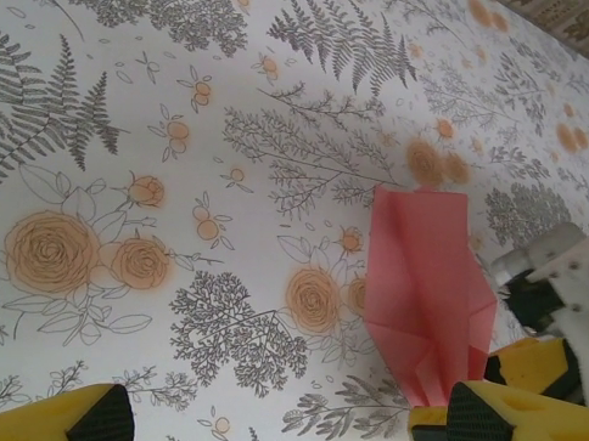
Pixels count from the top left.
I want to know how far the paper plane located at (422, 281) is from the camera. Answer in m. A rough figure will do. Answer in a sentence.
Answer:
As far as I can tell, the paper plane located at (422, 281) is 0.32 metres from the camera.
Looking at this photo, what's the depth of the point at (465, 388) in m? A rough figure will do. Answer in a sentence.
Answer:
The point at (465, 388) appears at a camera distance of 0.08 metres.
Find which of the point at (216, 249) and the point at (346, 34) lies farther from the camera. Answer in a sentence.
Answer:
Depth comparison of the point at (216, 249) and the point at (346, 34): the farther is the point at (346, 34).
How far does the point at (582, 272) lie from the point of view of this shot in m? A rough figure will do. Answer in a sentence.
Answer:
As far as I can tell, the point at (582, 272) is 0.20 metres from the camera.
